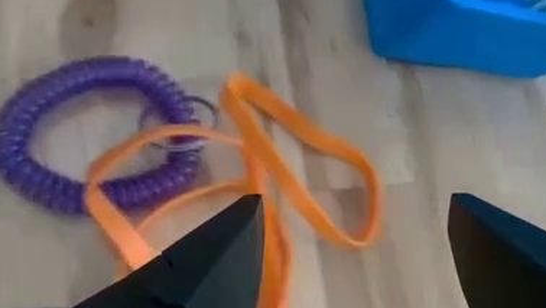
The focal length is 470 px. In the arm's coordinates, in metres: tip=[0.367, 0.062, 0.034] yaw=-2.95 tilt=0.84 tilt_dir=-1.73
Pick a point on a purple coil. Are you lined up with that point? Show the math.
Purple coil: pixel (97, 152)
Spot straight below the gripper: (301, 243)
Gap right in the image ~ -0.064 m
Gap up in the image ~ 0.022 m
Image right, in the arm's axes = (cos(yaw), sin(yaw)) = (cos(-2.95), sin(-2.95)) = (-0.982, -0.190)
Image up, in the arm's axes = (-sin(yaw), cos(yaw)) = (0.190, -0.982)
Move = gap right * image right + gap up * image up = -0.064 * (-0.982, -0.190) + 0.022 * (0.190, -0.982) = (0.067, -0.009) m
New position = tip + move = (0.367, 0.062) + (0.067, -0.009) = (0.434, 0.053) m
Distance to move = sqrt(0.067**2 + (-0.009)**2) = 0.068 m
Lined up (within 0.02 m)? 0.068 >= 0.02, so no
